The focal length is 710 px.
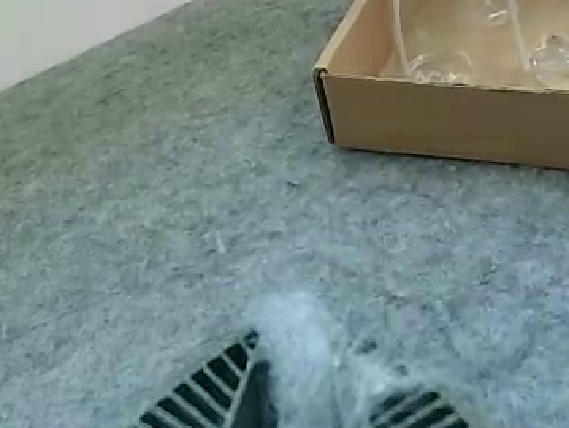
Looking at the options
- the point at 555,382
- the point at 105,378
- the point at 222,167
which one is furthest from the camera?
the point at 222,167

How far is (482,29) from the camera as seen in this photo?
372 mm

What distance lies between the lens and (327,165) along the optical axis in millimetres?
322

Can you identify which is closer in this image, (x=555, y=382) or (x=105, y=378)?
(x=555, y=382)

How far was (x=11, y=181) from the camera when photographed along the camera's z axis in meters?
0.372

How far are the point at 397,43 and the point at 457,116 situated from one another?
0.273ft

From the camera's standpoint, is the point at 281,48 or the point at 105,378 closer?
the point at 105,378

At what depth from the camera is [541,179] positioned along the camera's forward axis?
28.5 cm

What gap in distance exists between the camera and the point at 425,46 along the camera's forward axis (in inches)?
14.55

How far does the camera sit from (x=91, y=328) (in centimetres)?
28.2

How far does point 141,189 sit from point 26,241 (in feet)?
0.189

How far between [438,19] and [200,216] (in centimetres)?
17.3

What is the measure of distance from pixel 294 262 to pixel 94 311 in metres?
0.083

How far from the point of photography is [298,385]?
122 mm

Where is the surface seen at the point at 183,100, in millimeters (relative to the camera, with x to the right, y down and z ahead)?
(-55, -62, 392)

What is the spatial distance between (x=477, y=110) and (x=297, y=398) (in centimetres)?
18.8

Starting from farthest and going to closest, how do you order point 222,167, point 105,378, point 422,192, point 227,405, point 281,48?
point 281,48 > point 222,167 > point 422,192 > point 105,378 > point 227,405

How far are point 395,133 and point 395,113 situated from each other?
12 millimetres

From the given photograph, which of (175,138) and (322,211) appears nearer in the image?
(322,211)

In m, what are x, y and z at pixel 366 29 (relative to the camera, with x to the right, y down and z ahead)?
(0.039, -0.087, 0.341)

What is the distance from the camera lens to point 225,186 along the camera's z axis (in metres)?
0.328

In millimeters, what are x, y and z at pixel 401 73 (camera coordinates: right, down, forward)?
(58, -70, 356)

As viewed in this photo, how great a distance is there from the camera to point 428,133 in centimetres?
29.8
